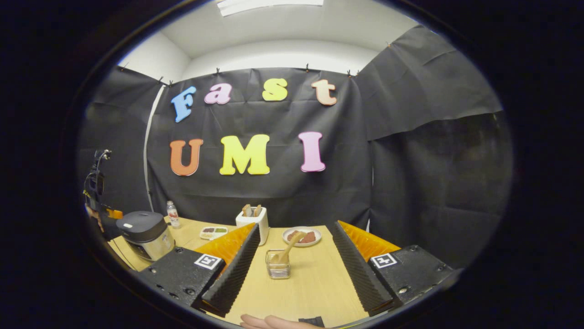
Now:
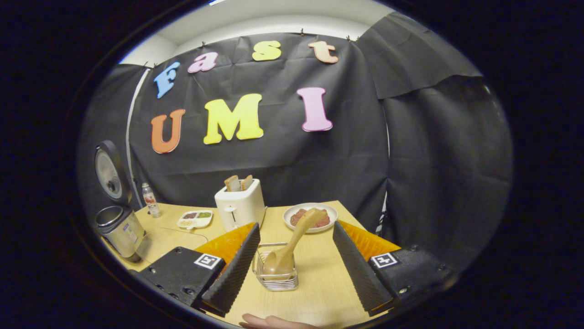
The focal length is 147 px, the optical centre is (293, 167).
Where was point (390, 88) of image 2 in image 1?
[376, 131]
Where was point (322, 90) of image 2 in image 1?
[319, 135]
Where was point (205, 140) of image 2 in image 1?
[221, 171]
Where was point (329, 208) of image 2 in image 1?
[316, 231]
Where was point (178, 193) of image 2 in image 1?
[195, 211]
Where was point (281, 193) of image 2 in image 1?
[281, 218]
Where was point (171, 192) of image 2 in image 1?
[189, 209]
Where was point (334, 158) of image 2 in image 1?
[325, 192]
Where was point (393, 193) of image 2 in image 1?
[374, 221]
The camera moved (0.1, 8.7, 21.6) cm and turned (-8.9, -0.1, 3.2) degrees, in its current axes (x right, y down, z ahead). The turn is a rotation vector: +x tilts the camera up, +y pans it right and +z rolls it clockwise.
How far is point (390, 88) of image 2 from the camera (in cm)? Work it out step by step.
Match in image 1: (376, 131)
Lens distortion: too large to triangulate
Estimated depth ≈ 63.4 cm
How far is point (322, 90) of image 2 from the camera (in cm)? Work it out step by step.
Match in image 1: (319, 135)
Lens distortion: too large to triangulate
Estimated depth ≈ 75.0 cm
